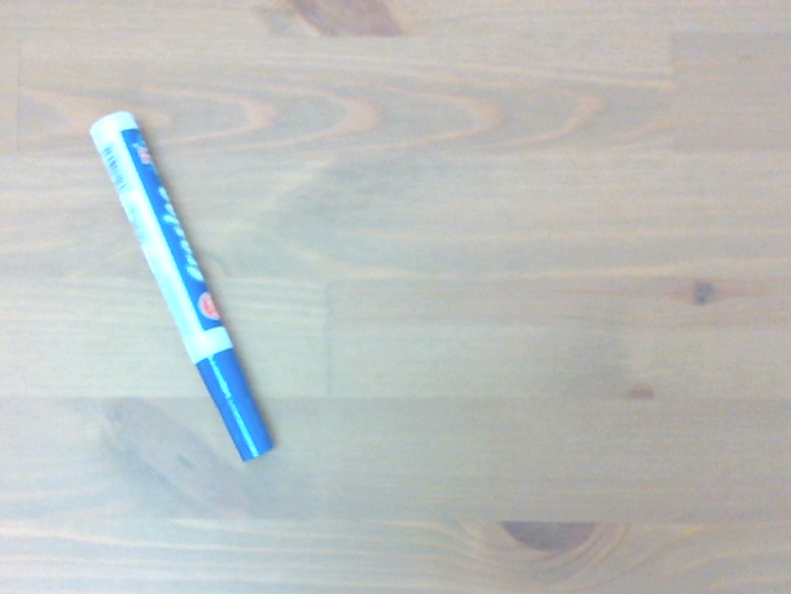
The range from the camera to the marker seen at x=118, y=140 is 368 millimetres.
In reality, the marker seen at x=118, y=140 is 16 millimetres wide.
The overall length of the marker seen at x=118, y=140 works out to 136 millimetres.
